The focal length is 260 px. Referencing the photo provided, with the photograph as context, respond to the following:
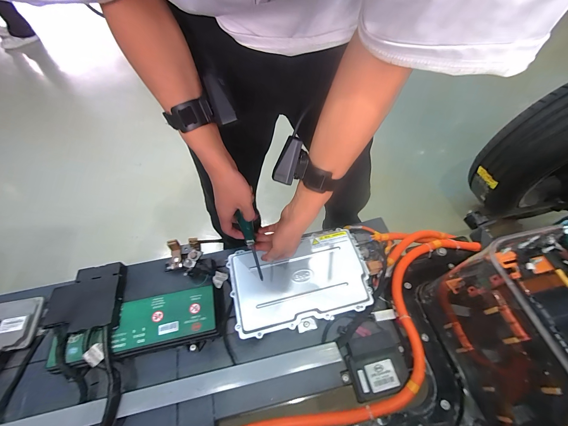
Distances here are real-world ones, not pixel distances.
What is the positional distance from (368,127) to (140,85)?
2576 millimetres

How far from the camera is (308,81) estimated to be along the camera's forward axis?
1.429ft

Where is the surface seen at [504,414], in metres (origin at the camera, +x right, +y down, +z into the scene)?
(0.386, 0.354, 0.450)

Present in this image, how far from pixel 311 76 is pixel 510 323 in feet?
1.67

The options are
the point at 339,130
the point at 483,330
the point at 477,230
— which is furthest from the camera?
the point at 477,230

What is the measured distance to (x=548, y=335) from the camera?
0.34 metres

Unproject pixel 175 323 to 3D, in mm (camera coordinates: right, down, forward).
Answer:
(-243, 247, 572)

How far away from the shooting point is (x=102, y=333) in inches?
21.45

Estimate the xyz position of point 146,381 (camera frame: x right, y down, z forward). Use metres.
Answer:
(-0.304, 0.373, 0.567)

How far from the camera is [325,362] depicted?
0.56 metres

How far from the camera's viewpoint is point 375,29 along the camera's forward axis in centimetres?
23.7

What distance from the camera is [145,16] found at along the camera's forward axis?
30.7 cm

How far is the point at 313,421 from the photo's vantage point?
0.51m

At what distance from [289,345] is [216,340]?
0.17 meters

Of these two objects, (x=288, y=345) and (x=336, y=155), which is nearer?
(x=336, y=155)

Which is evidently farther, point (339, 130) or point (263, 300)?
point (263, 300)

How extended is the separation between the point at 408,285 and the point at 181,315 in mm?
540

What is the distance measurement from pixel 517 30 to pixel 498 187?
2.923 ft

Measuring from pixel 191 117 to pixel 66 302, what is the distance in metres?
0.53

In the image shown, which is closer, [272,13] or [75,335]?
[272,13]

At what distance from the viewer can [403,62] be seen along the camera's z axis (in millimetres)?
242

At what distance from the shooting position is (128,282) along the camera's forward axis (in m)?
0.62

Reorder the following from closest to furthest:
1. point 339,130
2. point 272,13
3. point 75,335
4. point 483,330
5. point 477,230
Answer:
point 339,130
point 272,13
point 483,330
point 75,335
point 477,230
